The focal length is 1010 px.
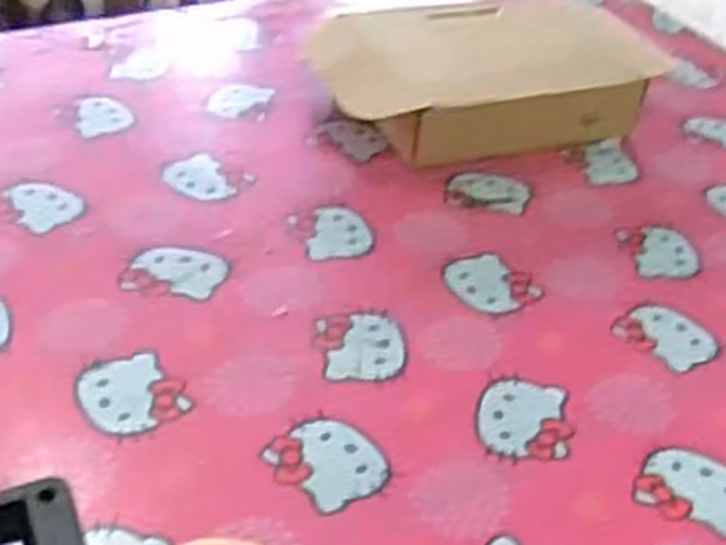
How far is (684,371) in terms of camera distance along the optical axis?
802 mm

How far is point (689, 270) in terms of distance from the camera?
3.003ft

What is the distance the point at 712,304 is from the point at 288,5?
0.732 meters

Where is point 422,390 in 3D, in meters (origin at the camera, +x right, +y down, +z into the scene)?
(0.045, 0.089, 0.761)

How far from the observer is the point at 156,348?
77.7 cm

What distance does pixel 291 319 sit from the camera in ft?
2.677

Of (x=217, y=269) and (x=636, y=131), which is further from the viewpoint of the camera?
(x=636, y=131)

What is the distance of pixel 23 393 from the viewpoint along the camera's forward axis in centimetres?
72.8

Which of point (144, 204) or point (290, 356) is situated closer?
point (290, 356)

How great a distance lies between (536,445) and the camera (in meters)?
0.726

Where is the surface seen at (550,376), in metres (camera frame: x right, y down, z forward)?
(0.147, 0.081, 0.787)

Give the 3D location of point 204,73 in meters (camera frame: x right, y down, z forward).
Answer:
(-0.176, -0.220, 1.140)

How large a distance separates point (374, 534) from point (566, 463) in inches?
6.10

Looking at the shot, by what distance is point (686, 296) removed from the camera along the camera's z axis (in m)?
0.888

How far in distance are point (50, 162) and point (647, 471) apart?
609 mm

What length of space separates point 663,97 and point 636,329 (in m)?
0.419

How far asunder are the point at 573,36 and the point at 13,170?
1.852ft

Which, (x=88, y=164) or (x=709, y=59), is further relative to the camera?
(x=709, y=59)

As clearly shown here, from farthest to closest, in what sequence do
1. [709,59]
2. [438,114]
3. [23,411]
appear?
[709,59], [438,114], [23,411]

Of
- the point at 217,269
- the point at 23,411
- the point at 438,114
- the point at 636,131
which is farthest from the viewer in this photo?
the point at 636,131

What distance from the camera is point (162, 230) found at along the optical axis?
896 mm

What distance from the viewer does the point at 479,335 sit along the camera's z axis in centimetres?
81.4

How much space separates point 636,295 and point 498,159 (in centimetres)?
22.1
